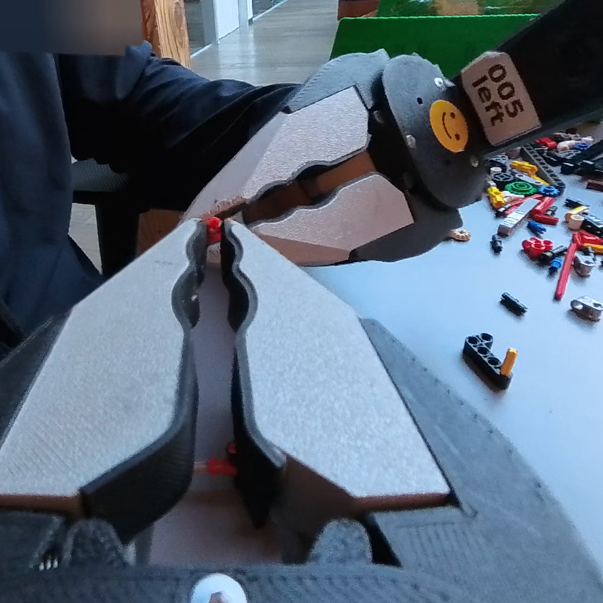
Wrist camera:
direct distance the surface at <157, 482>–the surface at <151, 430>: 0.007 metres
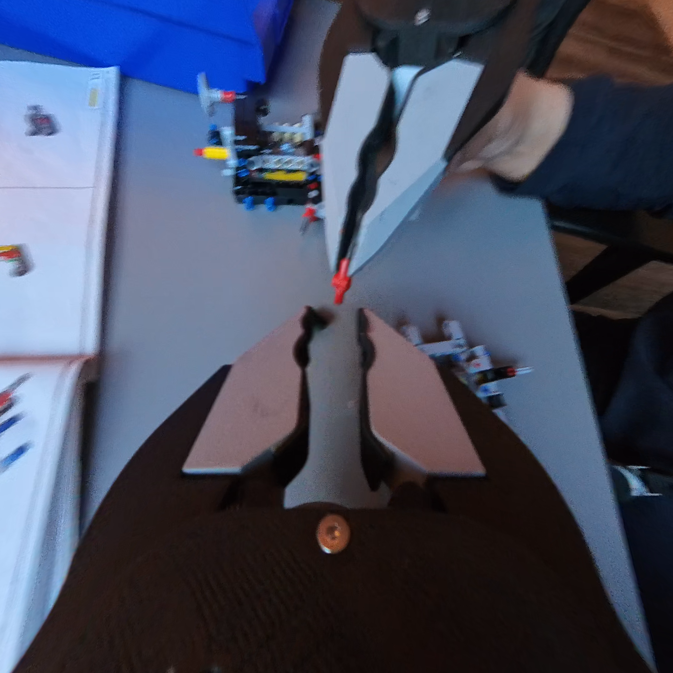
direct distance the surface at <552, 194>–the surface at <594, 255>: 1.411 metres
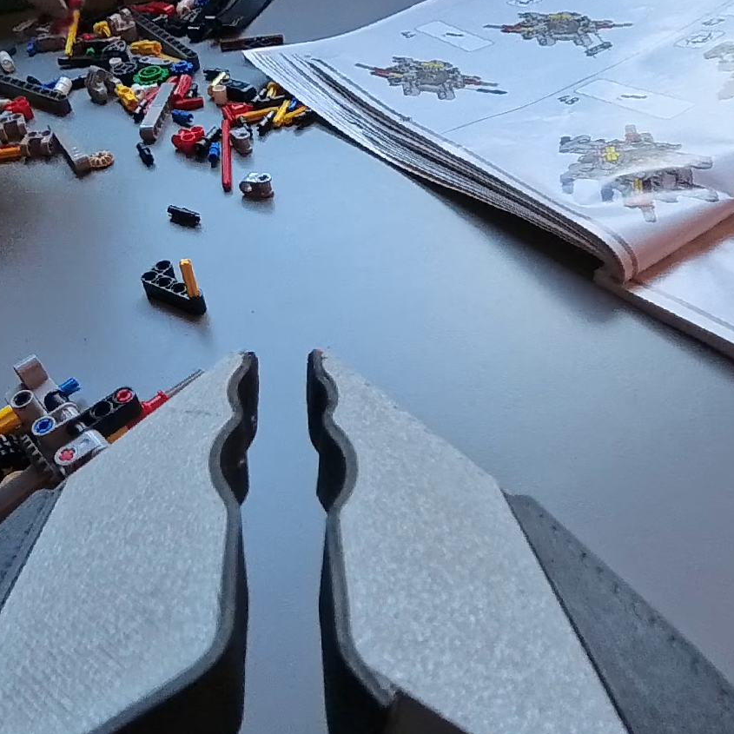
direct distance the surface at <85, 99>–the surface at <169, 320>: 0.223 metres
